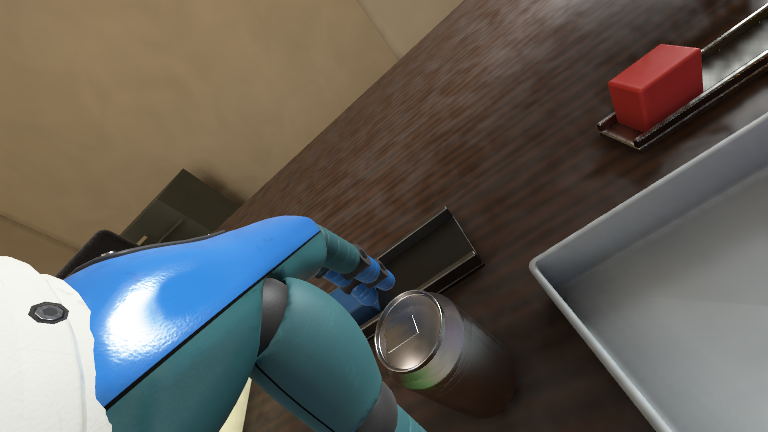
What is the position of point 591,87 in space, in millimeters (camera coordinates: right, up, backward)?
(250, 155, -361)

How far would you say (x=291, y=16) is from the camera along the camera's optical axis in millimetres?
2010

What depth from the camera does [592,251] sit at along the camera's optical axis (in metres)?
0.227

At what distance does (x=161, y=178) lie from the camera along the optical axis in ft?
8.102

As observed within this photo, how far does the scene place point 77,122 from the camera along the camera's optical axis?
2.141 m

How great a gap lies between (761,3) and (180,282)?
50.8 centimetres

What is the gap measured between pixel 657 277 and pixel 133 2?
272.8 centimetres

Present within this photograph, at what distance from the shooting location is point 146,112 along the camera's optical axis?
2181mm

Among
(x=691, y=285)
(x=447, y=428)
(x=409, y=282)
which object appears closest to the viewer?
(x=691, y=285)

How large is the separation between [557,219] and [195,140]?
8.865 ft

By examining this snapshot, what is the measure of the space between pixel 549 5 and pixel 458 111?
0.263 meters

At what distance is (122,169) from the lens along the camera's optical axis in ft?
7.795

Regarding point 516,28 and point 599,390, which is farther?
point 516,28

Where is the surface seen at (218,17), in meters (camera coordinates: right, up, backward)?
(-1.075, 1.289, -1.947)

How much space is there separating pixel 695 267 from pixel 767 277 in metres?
0.030

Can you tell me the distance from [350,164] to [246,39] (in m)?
1.919

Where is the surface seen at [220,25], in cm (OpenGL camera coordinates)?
(-107.6, 125.3, -197.2)

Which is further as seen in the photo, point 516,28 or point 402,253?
point 516,28

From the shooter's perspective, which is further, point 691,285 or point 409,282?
point 409,282

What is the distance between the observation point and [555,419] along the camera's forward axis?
20.2 cm

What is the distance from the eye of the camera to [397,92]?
2.598 ft

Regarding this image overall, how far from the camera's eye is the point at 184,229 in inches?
80.56

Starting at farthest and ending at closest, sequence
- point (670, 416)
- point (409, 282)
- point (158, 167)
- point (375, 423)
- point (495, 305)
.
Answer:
point (158, 167) → point (409, 282) → point (495, 305) → point (670, 416) → point (375, 423)
